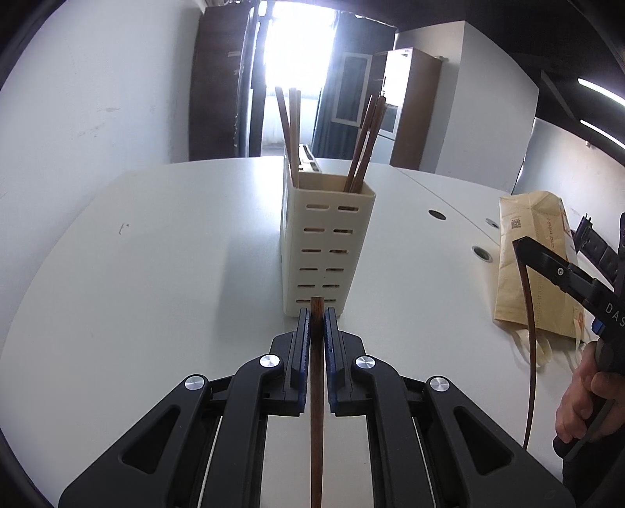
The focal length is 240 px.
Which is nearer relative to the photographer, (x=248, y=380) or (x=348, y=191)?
(x=248, y=380)

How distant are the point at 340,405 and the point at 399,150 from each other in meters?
2.49

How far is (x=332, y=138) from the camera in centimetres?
289.4

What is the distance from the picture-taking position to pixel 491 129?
182.3 centimetres

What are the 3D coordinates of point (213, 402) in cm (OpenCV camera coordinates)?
(-3.3, 4.6, 6.1)

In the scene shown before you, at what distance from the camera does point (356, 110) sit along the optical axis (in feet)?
8.43

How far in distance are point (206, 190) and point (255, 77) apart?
2772 millimetres

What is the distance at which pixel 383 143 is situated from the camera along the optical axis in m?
2.24

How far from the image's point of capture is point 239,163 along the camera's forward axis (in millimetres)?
768

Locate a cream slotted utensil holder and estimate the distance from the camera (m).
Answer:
(327, 250), 0.230 m

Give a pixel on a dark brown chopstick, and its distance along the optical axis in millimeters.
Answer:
[316, 410], 103 millimeters

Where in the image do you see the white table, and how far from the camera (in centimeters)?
(156, 273), 30.8 centimeters

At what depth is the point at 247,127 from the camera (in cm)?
269.6

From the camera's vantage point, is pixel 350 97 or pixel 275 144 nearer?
pixel 350 97

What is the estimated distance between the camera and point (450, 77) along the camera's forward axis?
1545 millimetres

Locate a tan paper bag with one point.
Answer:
[552, 301]

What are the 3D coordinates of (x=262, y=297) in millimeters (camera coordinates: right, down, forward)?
(-72, 53, 309)

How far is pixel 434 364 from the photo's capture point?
0.822 ft

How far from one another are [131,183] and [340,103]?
2.79 metres

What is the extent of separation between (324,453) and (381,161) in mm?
2550

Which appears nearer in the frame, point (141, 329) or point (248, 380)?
point (248, 380)
